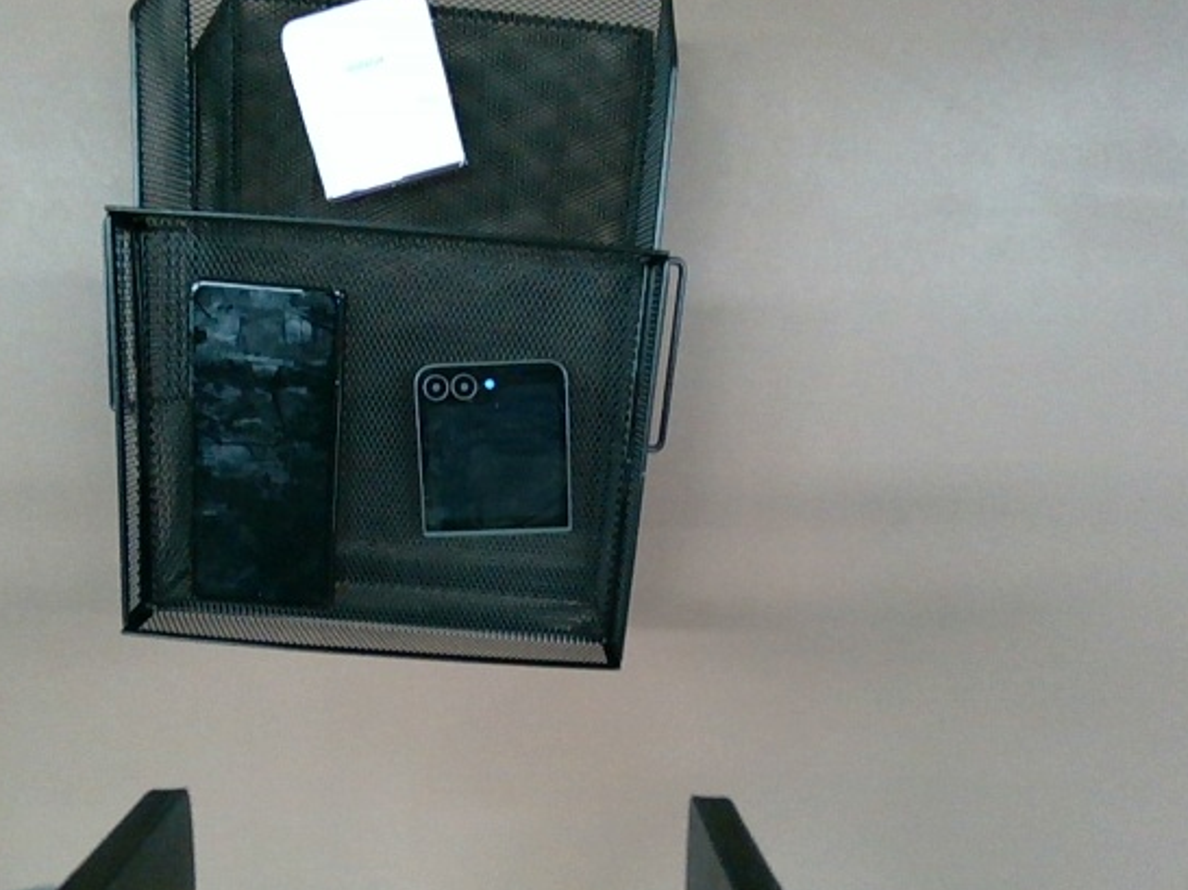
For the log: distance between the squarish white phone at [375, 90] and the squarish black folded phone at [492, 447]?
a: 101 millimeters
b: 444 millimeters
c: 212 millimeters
c
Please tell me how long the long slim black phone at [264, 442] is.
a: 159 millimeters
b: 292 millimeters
a
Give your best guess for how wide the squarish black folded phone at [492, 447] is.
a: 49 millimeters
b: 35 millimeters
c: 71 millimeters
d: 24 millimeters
c
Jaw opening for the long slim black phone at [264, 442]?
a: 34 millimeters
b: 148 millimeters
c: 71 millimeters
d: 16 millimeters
c
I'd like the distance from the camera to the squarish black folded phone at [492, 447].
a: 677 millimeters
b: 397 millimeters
b
